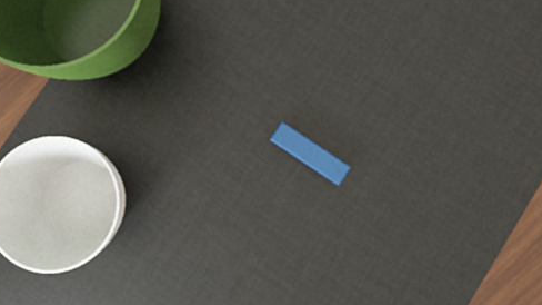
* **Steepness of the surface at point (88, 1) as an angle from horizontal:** 0 deg
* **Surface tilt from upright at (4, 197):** 10 deg
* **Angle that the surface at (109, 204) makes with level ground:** 0 deg
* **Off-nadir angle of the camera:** 3 deg
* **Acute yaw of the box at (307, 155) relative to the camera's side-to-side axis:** 34 deg
